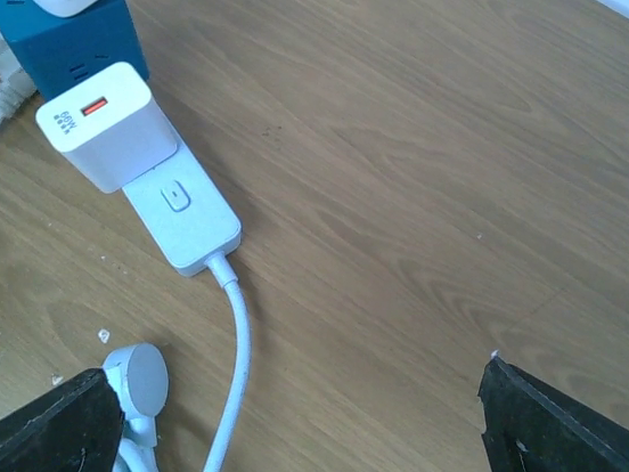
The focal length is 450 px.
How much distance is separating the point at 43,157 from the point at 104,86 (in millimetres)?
101

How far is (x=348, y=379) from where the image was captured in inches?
9.80

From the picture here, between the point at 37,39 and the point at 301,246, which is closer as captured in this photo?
the point at 37,39

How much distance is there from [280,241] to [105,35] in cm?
14.4

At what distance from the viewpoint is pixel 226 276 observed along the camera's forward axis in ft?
0.795

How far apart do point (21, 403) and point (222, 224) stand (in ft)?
0.461

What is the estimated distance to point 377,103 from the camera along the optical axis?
12.38 inches

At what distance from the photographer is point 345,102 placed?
0.312m

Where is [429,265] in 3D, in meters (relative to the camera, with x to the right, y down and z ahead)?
(0.071, 0.018, 0.278)

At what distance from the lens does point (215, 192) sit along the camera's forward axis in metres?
0.249

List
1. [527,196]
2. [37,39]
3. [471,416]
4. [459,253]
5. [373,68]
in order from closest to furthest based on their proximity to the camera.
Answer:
[37,39] → [471,416] → [459,253] → [527,196] → [373,68]

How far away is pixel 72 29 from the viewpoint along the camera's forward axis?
0.208 m

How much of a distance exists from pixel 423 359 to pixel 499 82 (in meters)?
0.213

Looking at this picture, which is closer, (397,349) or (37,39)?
(37,39)

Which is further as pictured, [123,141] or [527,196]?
[527,196]

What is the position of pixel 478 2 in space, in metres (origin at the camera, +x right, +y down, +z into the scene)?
(0.131, -0.186, 0.359)

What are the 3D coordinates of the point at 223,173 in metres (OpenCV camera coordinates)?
(-0.058, -0.039, 0.283)

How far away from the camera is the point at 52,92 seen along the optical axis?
0.762 ft

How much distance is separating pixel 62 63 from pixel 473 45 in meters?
0.284

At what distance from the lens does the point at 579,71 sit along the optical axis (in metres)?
0.347

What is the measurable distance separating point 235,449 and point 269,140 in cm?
18.6

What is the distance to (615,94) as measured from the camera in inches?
13.49

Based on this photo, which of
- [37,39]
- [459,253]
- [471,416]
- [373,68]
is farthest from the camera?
[373,68]
